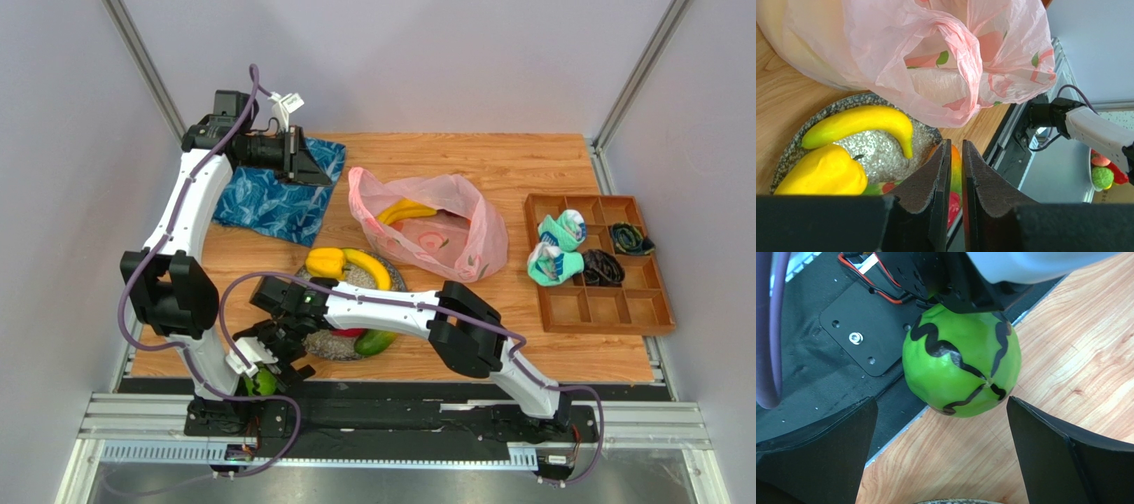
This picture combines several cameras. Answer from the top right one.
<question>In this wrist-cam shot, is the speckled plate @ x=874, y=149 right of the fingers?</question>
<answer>No.</answer>
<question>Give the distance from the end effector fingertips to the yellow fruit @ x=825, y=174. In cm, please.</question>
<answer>20.2</answer>
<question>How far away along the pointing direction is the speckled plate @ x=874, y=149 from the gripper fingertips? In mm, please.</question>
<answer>135</answer>
